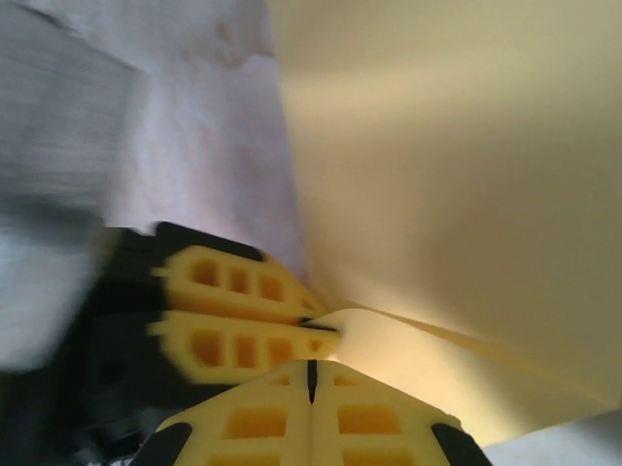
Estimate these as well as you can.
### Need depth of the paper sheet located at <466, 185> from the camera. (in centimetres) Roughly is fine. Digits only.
9

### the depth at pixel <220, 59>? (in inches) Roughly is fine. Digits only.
6

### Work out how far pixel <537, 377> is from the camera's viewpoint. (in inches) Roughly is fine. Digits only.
3

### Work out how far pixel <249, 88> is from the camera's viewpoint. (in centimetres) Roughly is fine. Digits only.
15

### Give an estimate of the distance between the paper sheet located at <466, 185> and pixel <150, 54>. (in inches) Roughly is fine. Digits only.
8

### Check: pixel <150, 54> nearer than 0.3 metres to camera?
Yes

